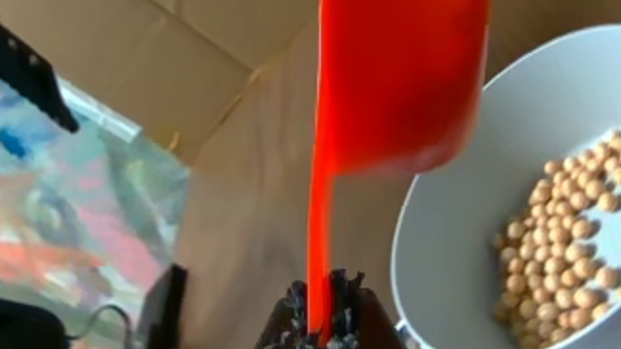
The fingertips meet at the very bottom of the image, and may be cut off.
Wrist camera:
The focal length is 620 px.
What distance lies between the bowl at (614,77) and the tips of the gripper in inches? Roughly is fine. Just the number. 6
